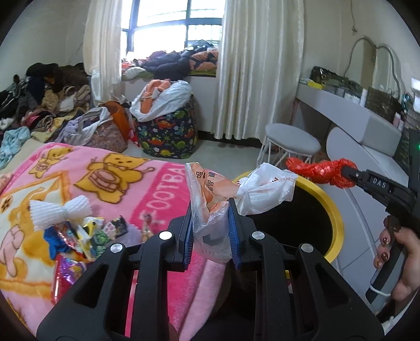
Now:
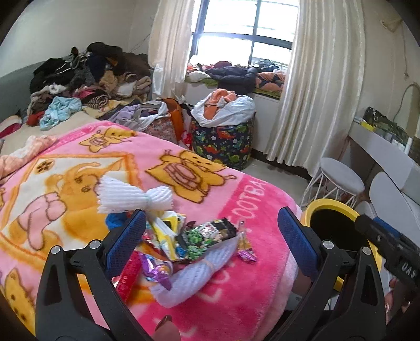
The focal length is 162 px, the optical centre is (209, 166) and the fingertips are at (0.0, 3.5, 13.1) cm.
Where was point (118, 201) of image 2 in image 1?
[41, 218]
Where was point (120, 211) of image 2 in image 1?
[48, 226]
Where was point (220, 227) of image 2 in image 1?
[117, 225]
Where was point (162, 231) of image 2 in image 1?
[82, 237]
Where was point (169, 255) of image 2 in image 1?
[87, 256]
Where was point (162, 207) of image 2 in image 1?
[80, 215]
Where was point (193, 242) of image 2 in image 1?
[101, 242]
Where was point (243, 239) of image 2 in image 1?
[146, 233]
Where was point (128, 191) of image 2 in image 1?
[46, 207]
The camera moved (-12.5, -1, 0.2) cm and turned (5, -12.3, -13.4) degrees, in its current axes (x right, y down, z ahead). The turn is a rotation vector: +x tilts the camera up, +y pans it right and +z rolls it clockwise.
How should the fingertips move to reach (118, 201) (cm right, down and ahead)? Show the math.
Match in image 1: (41, 218)
Lens distortion: too large to triangulate
Depth ≈ 18.6 cm
Right of the camera ≈ -12.1 cm
Down from the camera ≈ 4.5 cm
From the fingertips = (right, down, depth) − fingertips = (-12.1, 4.5, 18.6) − (0.0, 3.5, 13.1) = (-12.1, 1.0, 5.5) cm
If I closed now, would that point be between the fingertips? no
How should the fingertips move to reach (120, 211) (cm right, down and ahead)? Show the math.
Match in image 1: (48, 226)
Lens distortion: too large to triangulate
Depth ≈ 19.9 cm
Right of the camera ≈ -12.8 cm
Down from the camera ≈ 6.4 cm
From the fingertips = (right, down, depth) − fingertips = (-12.8, 6.4, 19.9) − (0.0, 3.5, 13.1) = (-12.8, 2.9, 6.8) cm
If I closed now, would that point be between the fingertips? no
